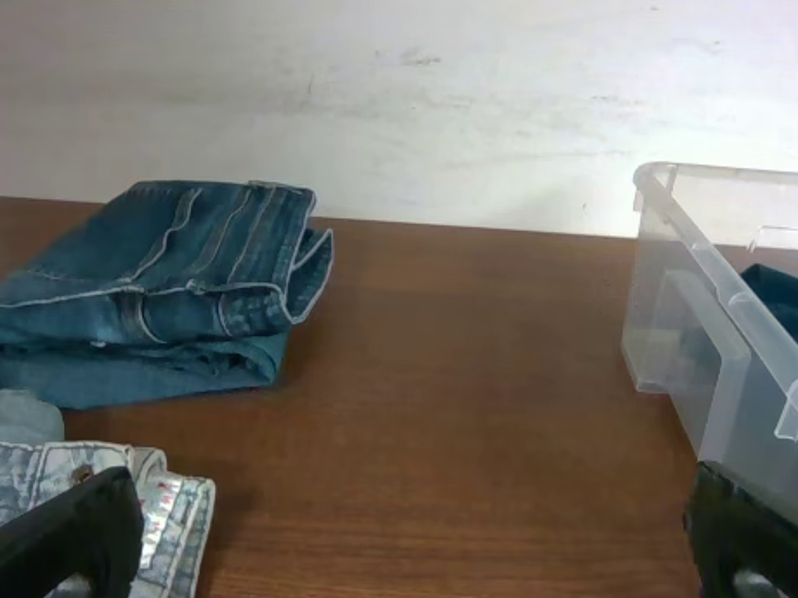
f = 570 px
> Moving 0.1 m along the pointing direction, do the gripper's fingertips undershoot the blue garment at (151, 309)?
Yes
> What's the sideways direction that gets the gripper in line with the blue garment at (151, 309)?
Left
